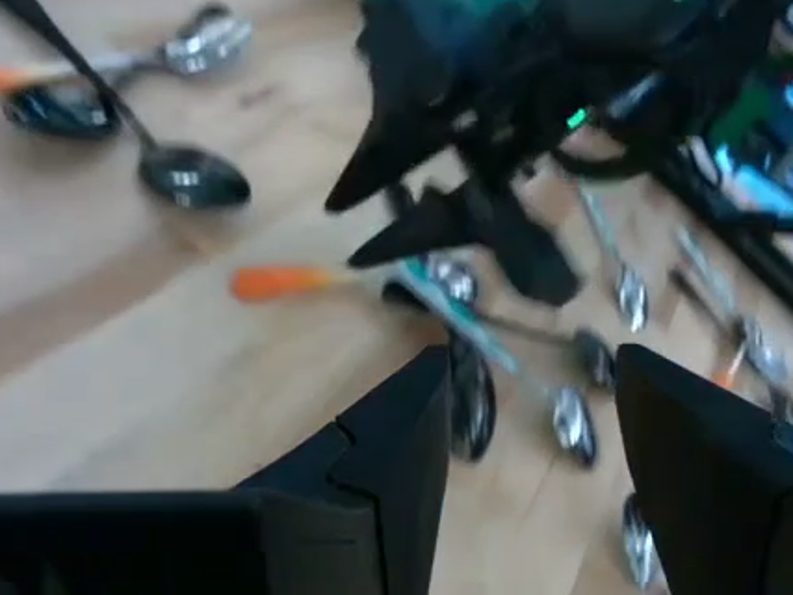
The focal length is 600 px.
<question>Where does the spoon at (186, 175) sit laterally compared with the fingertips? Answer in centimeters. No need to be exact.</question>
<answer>left: 16</answer>
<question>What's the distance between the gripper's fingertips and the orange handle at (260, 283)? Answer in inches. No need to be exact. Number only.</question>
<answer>10</answer>
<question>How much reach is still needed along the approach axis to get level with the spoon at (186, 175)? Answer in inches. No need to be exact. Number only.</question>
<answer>8</answer>
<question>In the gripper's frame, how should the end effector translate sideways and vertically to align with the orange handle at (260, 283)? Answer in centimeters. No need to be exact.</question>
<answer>left: 13, then down: 6</answer>
